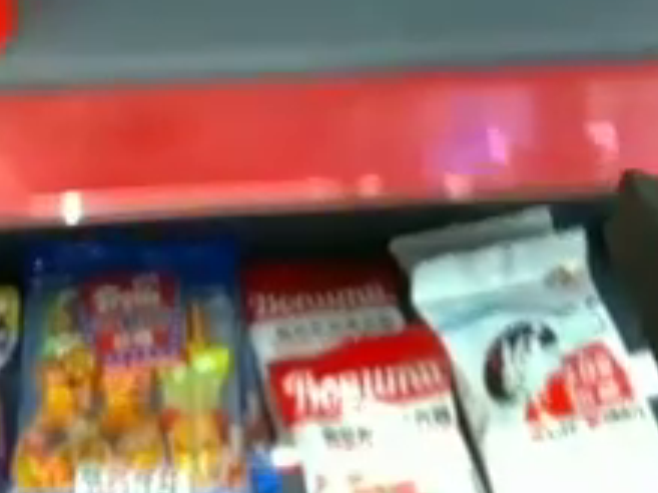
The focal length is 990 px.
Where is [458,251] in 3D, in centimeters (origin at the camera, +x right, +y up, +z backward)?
(9.0, -0.3, -74.5)

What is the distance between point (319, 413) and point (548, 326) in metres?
0.177

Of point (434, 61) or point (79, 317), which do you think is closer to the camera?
point (434, 61)

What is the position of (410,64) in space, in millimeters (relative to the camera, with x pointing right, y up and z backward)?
(24, 57, -319)

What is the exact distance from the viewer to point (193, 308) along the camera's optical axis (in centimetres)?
71.0

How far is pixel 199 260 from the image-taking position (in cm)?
74.4

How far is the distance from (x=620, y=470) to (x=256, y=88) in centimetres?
47.7

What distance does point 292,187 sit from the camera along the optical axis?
1.048 ft

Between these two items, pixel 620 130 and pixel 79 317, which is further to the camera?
pixel 79 317

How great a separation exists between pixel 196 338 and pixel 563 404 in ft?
0.818

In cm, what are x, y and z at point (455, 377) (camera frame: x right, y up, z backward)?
(8.2, -8.9, -69.5)

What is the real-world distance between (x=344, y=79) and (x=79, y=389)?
40.5 cm

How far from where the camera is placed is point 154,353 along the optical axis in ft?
2.217

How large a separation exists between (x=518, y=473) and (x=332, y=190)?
40.4cm

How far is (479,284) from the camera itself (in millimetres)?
731

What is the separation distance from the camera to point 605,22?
347mm

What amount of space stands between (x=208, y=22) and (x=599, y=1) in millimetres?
135

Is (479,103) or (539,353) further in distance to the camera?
(539,353)

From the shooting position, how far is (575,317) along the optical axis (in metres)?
0.731

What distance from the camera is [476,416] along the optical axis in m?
0.686

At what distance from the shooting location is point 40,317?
68.1 centimetres
